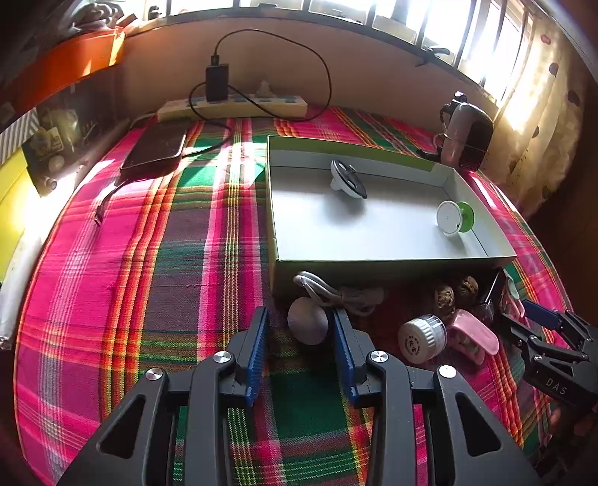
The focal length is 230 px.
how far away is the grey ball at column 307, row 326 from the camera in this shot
11.0 centimeters

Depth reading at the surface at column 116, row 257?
13.5 centimeters

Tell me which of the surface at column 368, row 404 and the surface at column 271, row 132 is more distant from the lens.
The surface at column 271, row 132

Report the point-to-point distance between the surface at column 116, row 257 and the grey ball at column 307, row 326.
14.9 centimeters

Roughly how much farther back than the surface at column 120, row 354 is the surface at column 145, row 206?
7.4 centimeters

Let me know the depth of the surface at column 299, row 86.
39.7 centimeters

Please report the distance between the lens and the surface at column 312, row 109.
39.4 centimeters

